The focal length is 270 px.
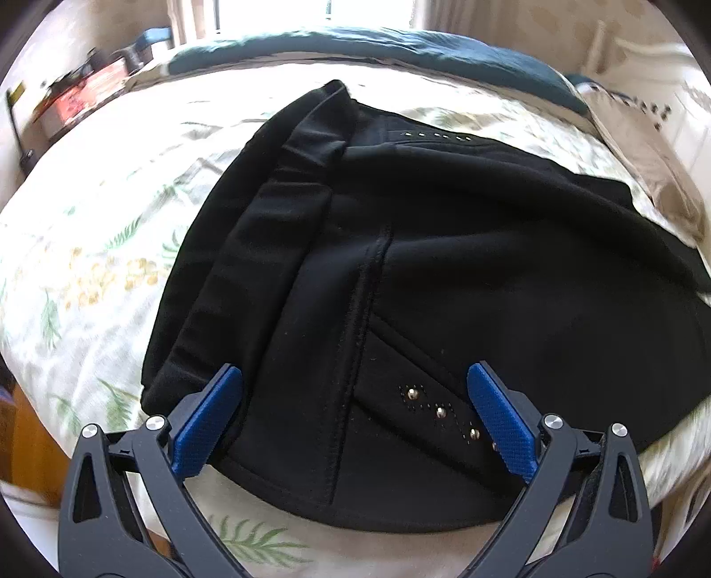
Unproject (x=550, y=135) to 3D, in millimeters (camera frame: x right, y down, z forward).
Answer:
(390, -301, 378)

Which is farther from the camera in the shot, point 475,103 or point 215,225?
point 475,103

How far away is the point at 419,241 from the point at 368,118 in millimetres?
183

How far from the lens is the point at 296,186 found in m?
0.14

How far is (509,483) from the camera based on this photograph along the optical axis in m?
0.08

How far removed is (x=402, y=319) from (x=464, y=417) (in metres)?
0.05

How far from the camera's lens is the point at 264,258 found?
11.6cm

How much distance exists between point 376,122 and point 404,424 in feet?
0.86

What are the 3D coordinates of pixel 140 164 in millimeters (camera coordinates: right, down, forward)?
(-228, -129, 200)

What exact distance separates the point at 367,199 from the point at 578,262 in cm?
15.7

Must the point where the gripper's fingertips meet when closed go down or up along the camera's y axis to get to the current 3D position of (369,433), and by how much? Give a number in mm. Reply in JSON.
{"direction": "down", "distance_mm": 22}

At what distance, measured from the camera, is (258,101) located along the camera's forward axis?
0.30 metres

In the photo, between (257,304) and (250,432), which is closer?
(250,432)

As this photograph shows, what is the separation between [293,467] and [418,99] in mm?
462

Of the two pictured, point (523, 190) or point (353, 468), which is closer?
point (353, 468)

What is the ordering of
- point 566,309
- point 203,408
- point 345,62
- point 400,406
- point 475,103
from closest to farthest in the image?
point 203,408, point 400,406, point 566,309, point 475,103, point 345,62

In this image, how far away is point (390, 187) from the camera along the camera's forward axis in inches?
6.24

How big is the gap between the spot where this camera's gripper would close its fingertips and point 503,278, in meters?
0.09

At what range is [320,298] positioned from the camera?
11.5 cm

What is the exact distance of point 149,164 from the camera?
199 millimetres

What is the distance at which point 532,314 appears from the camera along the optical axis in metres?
0.12

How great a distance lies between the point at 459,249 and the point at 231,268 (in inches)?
4.36

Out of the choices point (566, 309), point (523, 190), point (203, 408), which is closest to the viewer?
point (203, 408)

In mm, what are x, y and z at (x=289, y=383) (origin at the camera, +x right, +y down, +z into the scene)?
(-26, 38, 100)

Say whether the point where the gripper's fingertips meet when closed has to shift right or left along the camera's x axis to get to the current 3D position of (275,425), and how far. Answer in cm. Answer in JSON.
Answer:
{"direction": "left", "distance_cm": 3.0}

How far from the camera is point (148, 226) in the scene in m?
0.15

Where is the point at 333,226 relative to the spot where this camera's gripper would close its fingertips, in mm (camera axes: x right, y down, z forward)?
(-11, -67, 13)
